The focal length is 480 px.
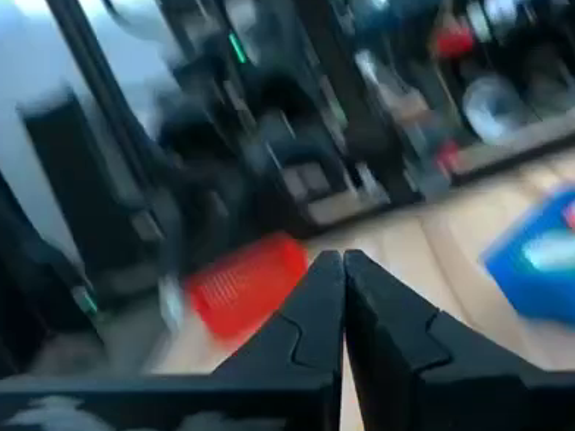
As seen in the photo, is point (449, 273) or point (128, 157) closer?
point (449, 273)

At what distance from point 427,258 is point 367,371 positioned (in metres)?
0.51

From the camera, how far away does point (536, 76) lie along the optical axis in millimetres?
4233

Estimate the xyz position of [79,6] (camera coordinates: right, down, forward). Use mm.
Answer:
(-309, -313, 711)

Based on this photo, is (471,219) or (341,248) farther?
(341,248)

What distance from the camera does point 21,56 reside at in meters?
3.40

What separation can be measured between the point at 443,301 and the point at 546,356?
129mm

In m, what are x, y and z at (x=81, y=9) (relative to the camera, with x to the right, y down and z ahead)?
(-0.307, -0.308, 0.711)

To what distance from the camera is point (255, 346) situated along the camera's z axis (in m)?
0.07

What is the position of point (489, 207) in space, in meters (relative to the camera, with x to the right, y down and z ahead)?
(0.272, -0.011, 0.632)

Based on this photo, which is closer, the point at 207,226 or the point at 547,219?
the point at 547,219

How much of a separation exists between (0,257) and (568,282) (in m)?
3.66

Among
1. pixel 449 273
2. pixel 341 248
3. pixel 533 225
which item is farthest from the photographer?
pixel 341 248

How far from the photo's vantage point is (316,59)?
654mm

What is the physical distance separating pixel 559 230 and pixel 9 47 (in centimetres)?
386.2

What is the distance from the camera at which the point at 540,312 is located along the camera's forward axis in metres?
0.38

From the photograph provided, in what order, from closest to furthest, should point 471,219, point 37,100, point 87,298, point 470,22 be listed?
point 471,219 < point 87,298 < point 37,100 < point 470,22

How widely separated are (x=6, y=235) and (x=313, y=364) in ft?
12.52

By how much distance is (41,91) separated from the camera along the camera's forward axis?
11.382ft

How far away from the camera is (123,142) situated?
0.75 metres

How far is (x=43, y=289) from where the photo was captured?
341.8cm

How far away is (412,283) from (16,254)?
3.47 meters

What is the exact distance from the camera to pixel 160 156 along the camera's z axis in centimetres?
75.3
